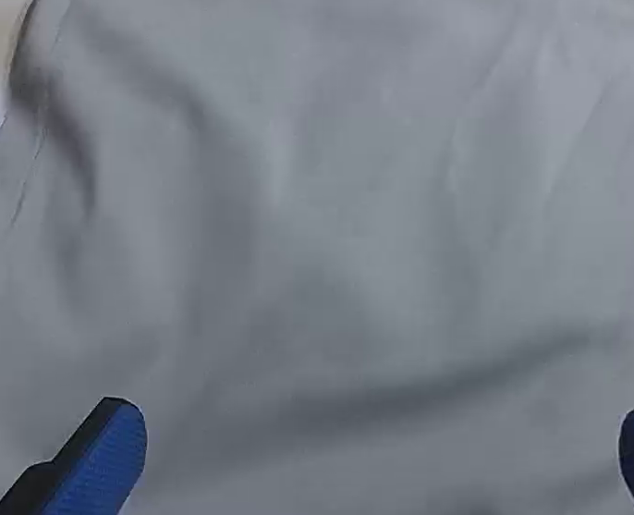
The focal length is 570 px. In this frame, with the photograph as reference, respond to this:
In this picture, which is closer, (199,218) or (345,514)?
(345,514)

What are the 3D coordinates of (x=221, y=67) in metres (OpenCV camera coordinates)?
(-0.042, -0.080, 0.231)

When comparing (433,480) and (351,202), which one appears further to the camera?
(351,202)

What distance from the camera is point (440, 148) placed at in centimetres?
21.6

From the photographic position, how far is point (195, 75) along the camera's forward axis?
0.741 ft

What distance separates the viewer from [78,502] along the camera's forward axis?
8.1 cm

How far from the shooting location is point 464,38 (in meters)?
0.272

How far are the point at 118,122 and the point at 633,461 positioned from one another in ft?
0.652

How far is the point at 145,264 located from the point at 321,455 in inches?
3.02

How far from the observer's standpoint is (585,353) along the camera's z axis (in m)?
0.166

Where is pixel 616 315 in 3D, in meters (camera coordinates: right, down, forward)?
(0.103, 0.021, 0.176)

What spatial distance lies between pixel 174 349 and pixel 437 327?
0.252 feet

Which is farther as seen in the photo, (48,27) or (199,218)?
(48,27)

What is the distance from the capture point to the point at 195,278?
168 millimetres

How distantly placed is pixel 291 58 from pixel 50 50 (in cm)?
11.3

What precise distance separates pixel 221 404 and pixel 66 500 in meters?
0.069

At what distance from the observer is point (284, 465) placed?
13.7 centimetres

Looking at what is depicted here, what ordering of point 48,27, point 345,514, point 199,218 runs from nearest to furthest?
point 345,514 < point 199,218 < point 48,27

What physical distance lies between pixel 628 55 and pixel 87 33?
30.5 cm

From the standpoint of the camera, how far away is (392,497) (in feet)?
0.439

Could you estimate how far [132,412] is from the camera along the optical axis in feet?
0.348

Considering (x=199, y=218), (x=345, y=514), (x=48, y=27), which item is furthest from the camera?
(x=48, y=27)

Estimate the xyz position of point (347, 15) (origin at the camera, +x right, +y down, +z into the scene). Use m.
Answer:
(0.013, -0.123, 0.271)
